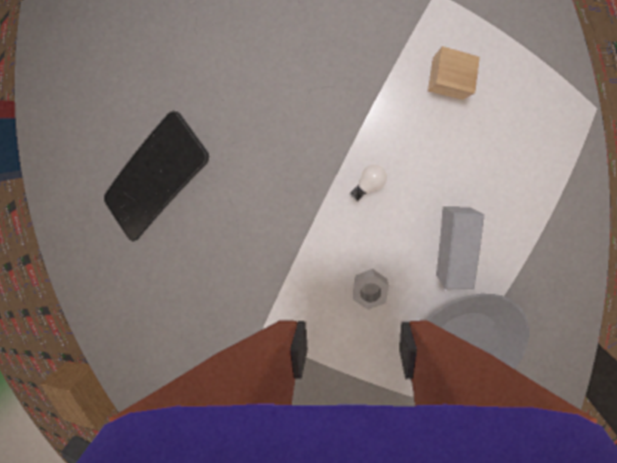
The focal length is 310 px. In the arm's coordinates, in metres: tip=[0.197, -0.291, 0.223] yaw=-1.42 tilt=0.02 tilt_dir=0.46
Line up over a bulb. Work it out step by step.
Bulb: at (370, 181)
Spot straight below the gripper: (355, 211)
Error right in the picture ≈ 0.013 m
Error up in the picture ≈ 0.029 m
Picture right, in the arm's axes = (cos(yaw), sin(yaw)) = (cos(-1.42), sin(-1.42)) = (0.150, -0.989)
Picture up, in the arm's axes = (-sin(yaw), cos(yaw)) = (0.989, 0.150)
Move = error right × picture right + error up × picture up = 0.013 × (0.150, -0.989) + 0.029 × (0.989, 0.150) = (0.031, -0.009) m
Target = tip + move = (0.197, -0.291) + (0.031, -0.009) = (0.228, -0.300) m
Length of the move = √(0.031² + (-0.009)²) = 0.032 m
Lined up before the move (within 0.02 m)? 0.032 ≥ 0.02, so no
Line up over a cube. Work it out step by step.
Cube: at (454, 73)
Spot straight below the gripper: (355, 211)
Error right in the picture ≈ 0.081 m
Error up in the picture ≈ 0.123 m
Picture right, in the arm's axes = (cos(yaw), sin(yaw)) = (cos(-1.42), sin(-1.42)) = (0.150, -0.989)
Picture up, in the arm's axes = (-sin(yaw), cos(yaw)) = (0.989, 0.150)
Move = error right × picture right + error up × picture up = 0.081 × (0.150, -0.989) + 0.123 × (0.989, 0.150) = (0.134, -0.062) m
Target = tip + move = (0.197, -0.291) + (0.134, -0.062) = (0.331, -0.353) m
Length of the move = √(0.134² + (-0.062)²) = 0.148 m
Lined up before the move (within 0.02 m)? 0.148 ≥ 0.02, so no
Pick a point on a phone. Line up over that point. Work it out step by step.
Phone: at (154, 175)
Spot straight below the gripper: (355, 211)
Error right in the picture ≈ -0.207 m
Error up in the picture ≈ 0.040 m
Picture right, in the arm's axes = (cos(yaw), sin(yaw)) = (cos(-1.42), sin(-1.42)) = (0.150, -0.989)
Picture up, in the arm's axes = (-sin(yaw), cos(yaw)) = (0.989, 0.150)
Move = error right × picture right + error up × picture up = -0.207 × (0.150, -0.989) + 0.040 × (0.989, 0.150) = (0.009, 0.211) m
Target = tip + move = (0.197, -0.291) + (0.009, 0.211) = (0.206, -0.080) m
Length of the move = √(0.009² + 0.211²) = 0.211 m
Lined up before the move (within 0.02 m)? 0.211 ≥ 0.02, so no
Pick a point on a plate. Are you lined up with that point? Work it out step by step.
Plate: at (487, 325)
Spot straight below the gripper: (355, 211)
Error right in the picture ≈ 0.147 m
Error up in the picture ≈ -0.125 m
Picture right, in the arm's axes = (cos(yaw), sin(yaw)) = (cos(-1.42), sin(-1.42)) = (0.150, -0.989)
Picture up, in the arm's axes = (-sin(yaw), cos(yaw)) = (0.989, 0.150)
Move = error right × picture right + error up × picture up = 0.147 × (0.150, -0.989) + (-0.125) × (0.989, 0.150) = (-0.102, -0.164) m
Target = tip + move = (0.197, -0.291) + (-0.102, -0.164) = (0.095, -0.455) m
Length of the move = √((-0.102)² + (-0.164)²) = 0.193 m
Lined up (within 0.02 m)? 0.193 ≥ 0.02, so no
